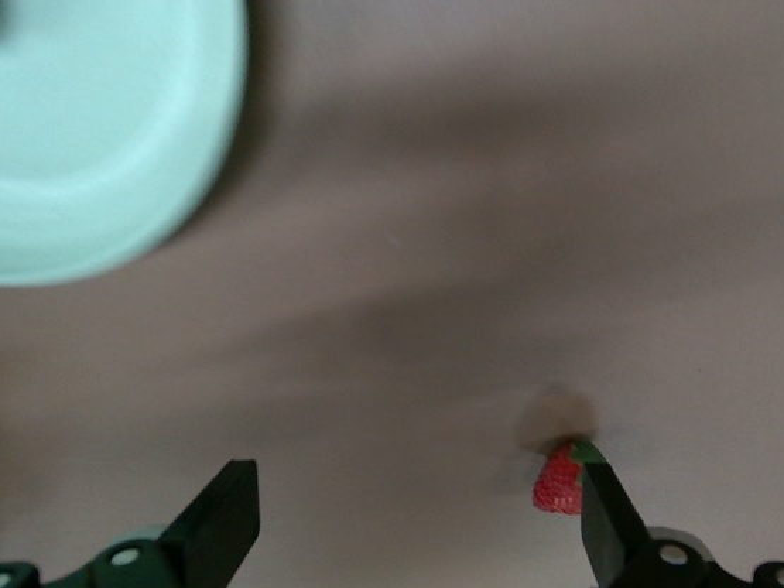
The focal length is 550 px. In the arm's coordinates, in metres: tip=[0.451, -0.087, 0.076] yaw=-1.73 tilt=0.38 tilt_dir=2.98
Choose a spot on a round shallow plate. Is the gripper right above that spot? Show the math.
Round shallow plate: at (123, 12)
Where the gripper would land: (430, 327)
Error right in the picture ≈ -0.094 m
Error up in the picture ≈ 0.126 m
Picture right, in the arm's axes = (cos(yaw), sin(yaw)) = (cos(-1.73), sin(-1.73)) = (-0.159, -0.987)
Picture up, in the arm's axes = (-sin(yaw), cos(yaw)) = (0.987, -0.159)
Move = error right × picture right + error up × picture up = -0.094 × (-0.159, -0.987) + 0.126 × (0.987, -0.159) = (0.139, 0.073) m
New position = tip + move = (0.451, -0.087) + (0.139, 0.073) = (0.590, -0.014) m
Distance to move = √(0.139² + 0.073²) = 0.157 m
Lined up (within 0.02 m)? 0.157 ≥ 0.02, so no
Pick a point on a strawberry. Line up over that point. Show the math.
Strawberry: at (557, 489)
Where the gripper would land: (430, 327)
Error right in the picture ≈ 0.056 m
Error up in the picture ≈ -0.079 m
Picture right, in the arm's axes = (cos(yaw), sin(yaw)) = (cos(-1.73), sin(-1.73)) = (-0.159, -0.987)
Picture up, in the arm's axes = (-sin(yaw), cos(yaw)) = (0.987, -0.159)
Move = error right × picture right + error up × picture up = 0.056 × (-0.159, -0.987) + (-0.079) × (0.987, -0.159) = (-0.087, -0.043) m
New position = tip + move = (0.451, -0.087) + (-0.087, -0.043) = (0.364, -0.130) m
Distance to move = √((-0.087)² + (-0.043)²) = 0.097 m
Lined up before moving (within 0.02 m)? 0.097 ≥ 0.02, so no
